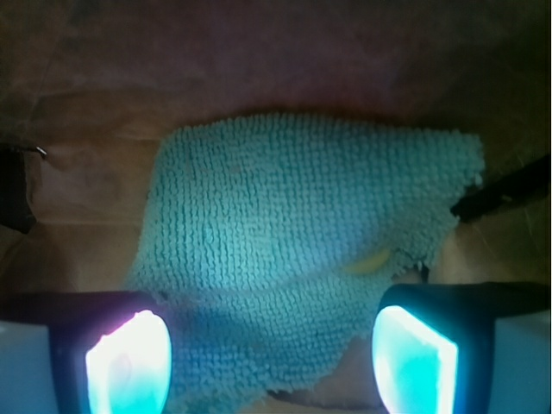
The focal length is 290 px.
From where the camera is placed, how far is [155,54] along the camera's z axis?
6.3cm

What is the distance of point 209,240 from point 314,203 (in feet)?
0.110

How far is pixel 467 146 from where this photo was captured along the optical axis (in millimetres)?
60

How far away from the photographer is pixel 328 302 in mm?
92

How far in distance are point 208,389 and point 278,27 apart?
9.1 cm

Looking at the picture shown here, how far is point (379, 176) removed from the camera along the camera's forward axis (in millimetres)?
67

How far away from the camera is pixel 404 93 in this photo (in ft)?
0.198

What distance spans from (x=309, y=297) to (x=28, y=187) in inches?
4.33

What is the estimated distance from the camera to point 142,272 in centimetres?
8.6

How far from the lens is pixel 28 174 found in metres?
0.100

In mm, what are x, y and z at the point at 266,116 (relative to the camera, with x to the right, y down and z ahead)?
(1, -26, 78)

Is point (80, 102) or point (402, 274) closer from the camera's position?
point (80, 102)

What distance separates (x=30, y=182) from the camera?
0.101 m

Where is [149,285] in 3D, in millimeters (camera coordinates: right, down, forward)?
(-35, 23, 88)

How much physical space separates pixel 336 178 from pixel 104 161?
0.080m

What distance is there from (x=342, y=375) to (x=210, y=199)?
0.069m

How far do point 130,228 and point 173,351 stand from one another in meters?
0.051

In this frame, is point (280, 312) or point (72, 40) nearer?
point (72, 40)

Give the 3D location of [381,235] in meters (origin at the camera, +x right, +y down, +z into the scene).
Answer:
(0.032, 0.006, 0.075)

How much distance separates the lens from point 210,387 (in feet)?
0.251
